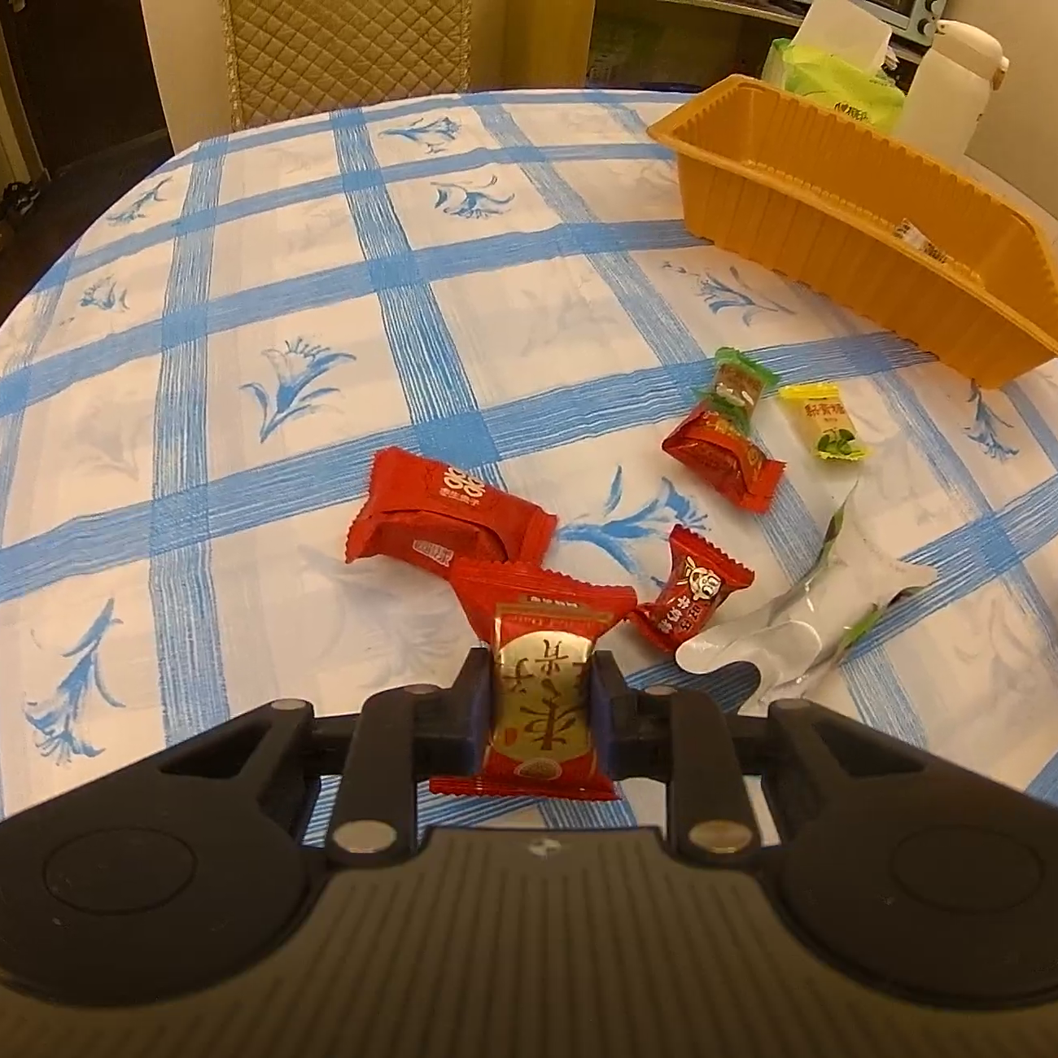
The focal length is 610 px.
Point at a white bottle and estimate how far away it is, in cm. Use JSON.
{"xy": [955, 82], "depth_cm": 31.0}
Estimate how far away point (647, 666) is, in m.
0.190
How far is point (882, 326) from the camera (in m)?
0.300
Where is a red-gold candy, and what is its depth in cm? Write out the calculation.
Position in the image: (706, 574)
Opposite edges: (653, 642), (717, 548)
Apparent size = √((717 - 653)² + (642 - 548)²) = 114 px
True size ≈ 3.7 cm
Depth = focal length · true size / apparent size = 610 · 3.7 / 114 = 19.8 cm
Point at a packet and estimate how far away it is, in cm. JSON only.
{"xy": [543, 622], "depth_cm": 14.3}
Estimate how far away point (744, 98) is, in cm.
36.4
